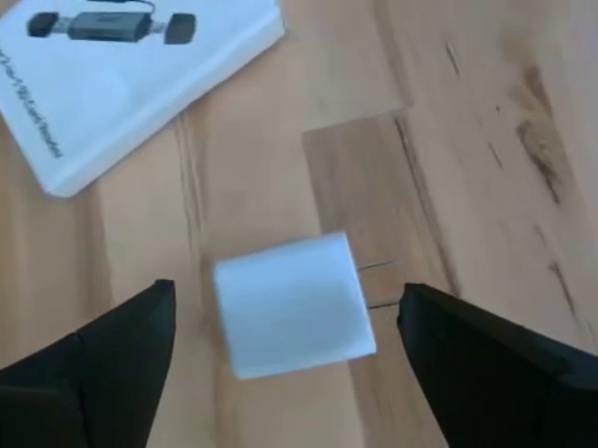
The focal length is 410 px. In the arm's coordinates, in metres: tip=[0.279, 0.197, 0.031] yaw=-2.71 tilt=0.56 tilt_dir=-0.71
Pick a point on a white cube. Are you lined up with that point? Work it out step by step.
White cube: at (290, 322)
Where the gripper would land: (301, 293)
Gap right in the image ≈ -0.004 m
Gap up in the image ≈ -0.008 m
Image right, in the arm's axes = (cos(yaw), sin(yaw)) = (cos(-2.71), sin(-2.71)) = (-0.908, -0.418)
Image up, in the arm's axes = (-sin(yaw), cos(yaw)) = (0.418, -0.908)
Move = gap right × image right + gap up × image up = -0.004 × (-0.908, -0.418) + (-0.008) × (0.418, -0.908) = (0.000, 0.009) m
Goal = tip + move = (0.279, 0.197) + (0.000, 0.009) = (0.279, 0.206) m
Length of the move = √(0.000² + 0.009²) = 0.009 m
Lined up (within 0.02 m)? 0.009 < 0.02, so yes
